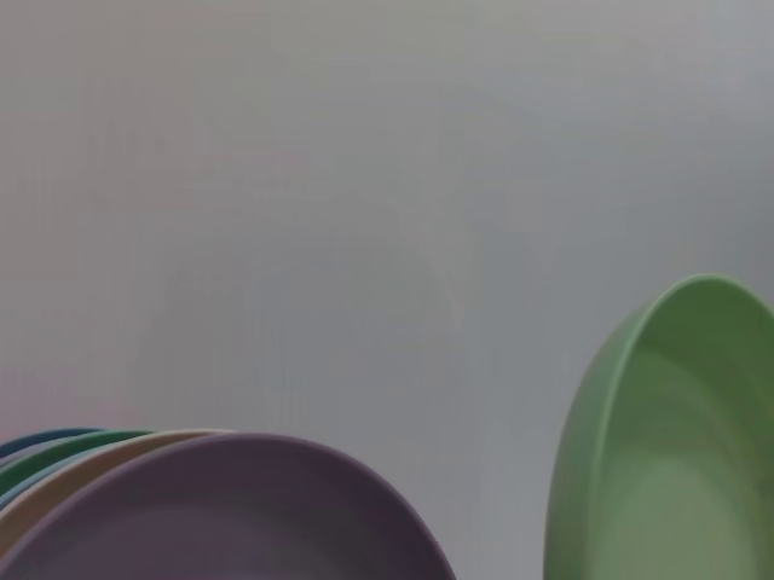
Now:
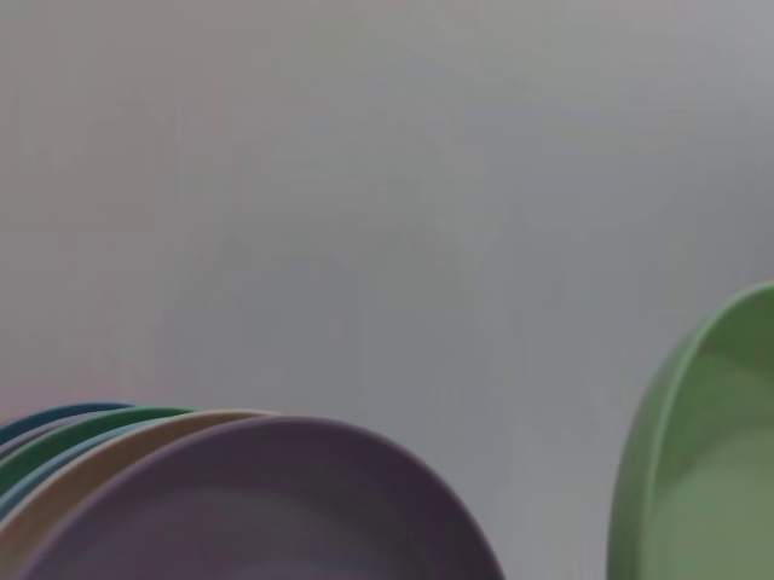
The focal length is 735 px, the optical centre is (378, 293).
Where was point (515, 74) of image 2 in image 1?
[474, 93]
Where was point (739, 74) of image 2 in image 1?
[695, 84]
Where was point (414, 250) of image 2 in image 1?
[380, 268]
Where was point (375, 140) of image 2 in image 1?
[338, 163]
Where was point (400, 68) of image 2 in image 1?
[361, 92]
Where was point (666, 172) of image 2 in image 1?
[627, 181]
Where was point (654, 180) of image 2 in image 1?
[615, 190]
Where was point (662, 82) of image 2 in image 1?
[618, 95]
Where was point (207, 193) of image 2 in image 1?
[174, 221]
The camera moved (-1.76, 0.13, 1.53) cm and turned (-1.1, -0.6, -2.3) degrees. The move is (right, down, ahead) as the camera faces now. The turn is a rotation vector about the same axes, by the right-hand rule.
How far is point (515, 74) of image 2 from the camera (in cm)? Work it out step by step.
In image 1: (474, 93)
Lens distortion: small
With the camera's turn undone = (474, 93) rotated by (1.1, 0.6, 2.3) degrees = (491, 82)
Disparity in x = 491 - 515 = -24 px
Pixels from centre = 491 - 378 = 113 px
Depth = (focal length * move right - pixels from centre * move ahead) / disparity = (735 * (-1.76) - 113 * 1.53) / (-24) = (-1293.6 - 172.89) / (-24) = -1466.49 / (-24) = 61.1 cm
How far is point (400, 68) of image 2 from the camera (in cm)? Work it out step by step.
In image 1: (361, 92)
Lens distortion: small
With the camera's turn undone = (361, 92) rotated by (1.1, 0.6, 2.3) degrees = (377, 76)
Disparity in x = 377 - 400 = -23 px
Pixels from centre = 377 - 378 = -1 px
Depth = (focal length * move right - pixels from centre * move ahead) / disparity = (735 * (-1.76) - (-1) * 1.53) / (-23) = (-1293.6 - (-1.53)) / (-23) = -1292.07 / (-23) = 56.2 cm
